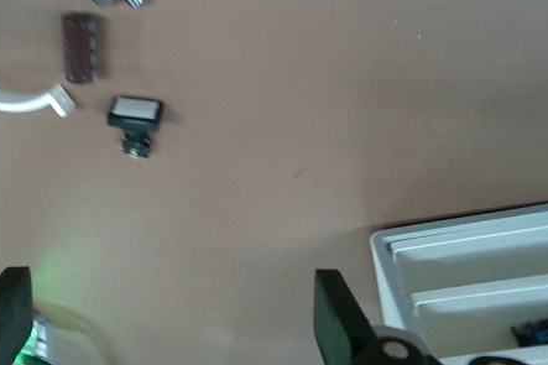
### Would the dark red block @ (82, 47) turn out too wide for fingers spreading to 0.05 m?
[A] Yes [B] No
B

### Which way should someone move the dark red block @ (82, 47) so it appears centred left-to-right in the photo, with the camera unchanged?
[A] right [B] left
A

